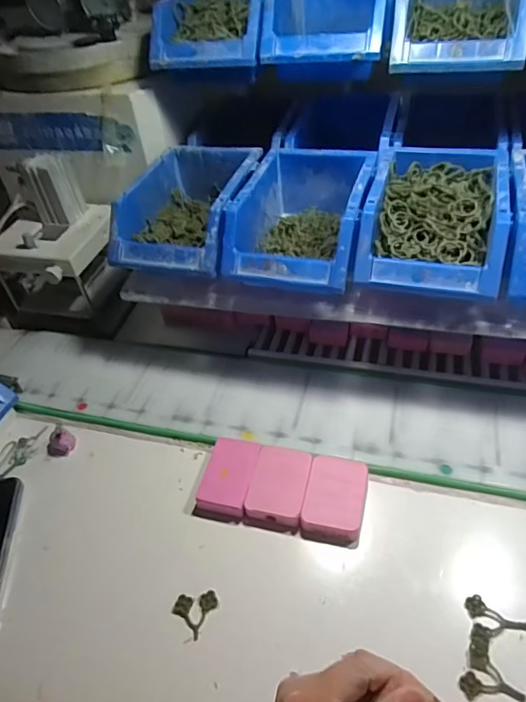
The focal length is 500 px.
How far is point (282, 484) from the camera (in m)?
0.442
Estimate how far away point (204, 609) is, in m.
0.393
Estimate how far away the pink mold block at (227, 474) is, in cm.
46.6
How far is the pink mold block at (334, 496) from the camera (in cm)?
43.7
